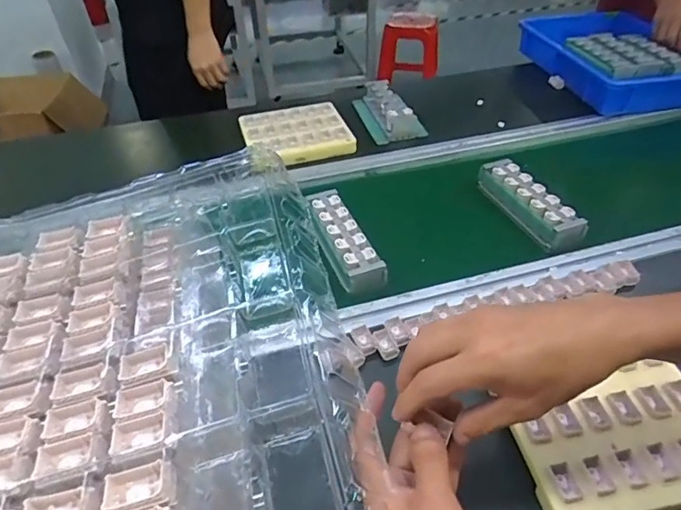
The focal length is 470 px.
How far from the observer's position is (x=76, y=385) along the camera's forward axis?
12.30 inches

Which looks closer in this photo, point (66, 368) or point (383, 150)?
point (66, 368)

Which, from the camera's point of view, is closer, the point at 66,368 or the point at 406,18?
the point at 66,368

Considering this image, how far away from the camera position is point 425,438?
0.321m

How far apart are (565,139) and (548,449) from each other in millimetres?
713

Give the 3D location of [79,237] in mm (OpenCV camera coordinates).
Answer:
(-227, -15, 407)

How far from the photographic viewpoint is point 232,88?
270.7 cm

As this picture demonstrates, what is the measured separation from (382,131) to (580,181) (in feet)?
1.737

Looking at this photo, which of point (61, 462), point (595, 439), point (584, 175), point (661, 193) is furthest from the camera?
point (661, 193)

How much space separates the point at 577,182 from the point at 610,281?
58.3cm

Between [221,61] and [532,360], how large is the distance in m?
1.106

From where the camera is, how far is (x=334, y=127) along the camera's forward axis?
921 millimetres

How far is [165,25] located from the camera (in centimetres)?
119.9

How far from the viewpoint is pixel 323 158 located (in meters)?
0.883

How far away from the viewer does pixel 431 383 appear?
305 millimetres

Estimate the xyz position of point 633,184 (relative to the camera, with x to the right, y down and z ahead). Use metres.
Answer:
(0.739, -0.178, 1.182)

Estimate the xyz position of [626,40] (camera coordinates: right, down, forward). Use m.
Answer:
(0.642, -0.480, 1.048)

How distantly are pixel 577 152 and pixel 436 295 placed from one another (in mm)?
615

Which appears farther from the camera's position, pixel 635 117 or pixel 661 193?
pixel 661 193

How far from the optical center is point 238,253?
37.9 cm

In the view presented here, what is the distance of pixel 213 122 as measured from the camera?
1294mm

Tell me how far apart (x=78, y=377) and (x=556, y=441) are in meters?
0.416

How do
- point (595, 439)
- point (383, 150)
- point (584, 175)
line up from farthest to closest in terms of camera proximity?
point (584, 175), point (383, 150), point (595, 439)
